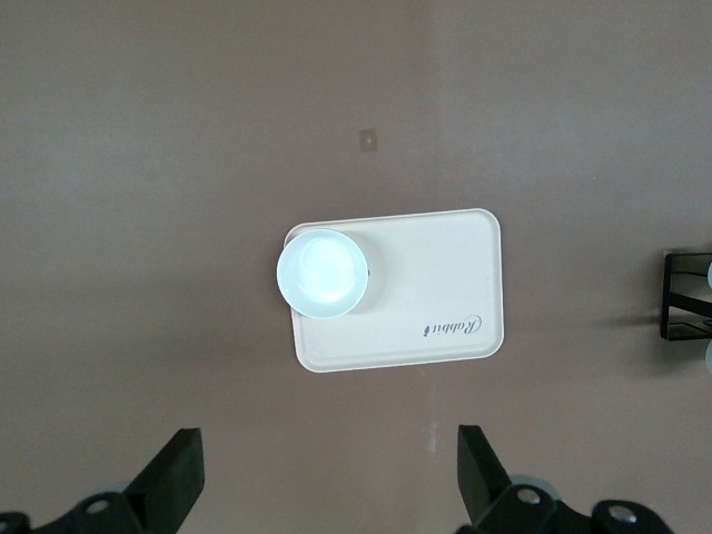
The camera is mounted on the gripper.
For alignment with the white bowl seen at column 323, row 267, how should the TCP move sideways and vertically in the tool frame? 0.041 meters to the left / 0.030 meters up
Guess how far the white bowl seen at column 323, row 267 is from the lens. about 0.599 meters
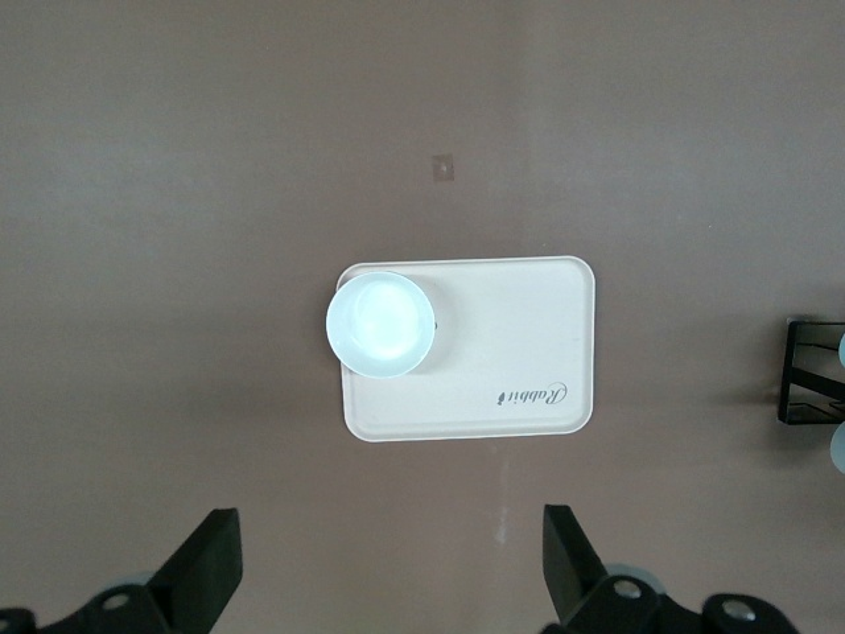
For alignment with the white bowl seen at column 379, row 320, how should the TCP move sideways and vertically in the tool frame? 0.045 meters to the left / 0.027 meters up
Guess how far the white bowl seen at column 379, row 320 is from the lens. about 0.597 meters
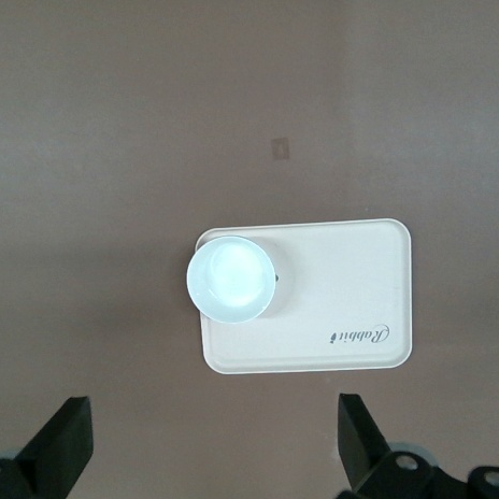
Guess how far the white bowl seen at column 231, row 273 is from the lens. about 0.592 meters
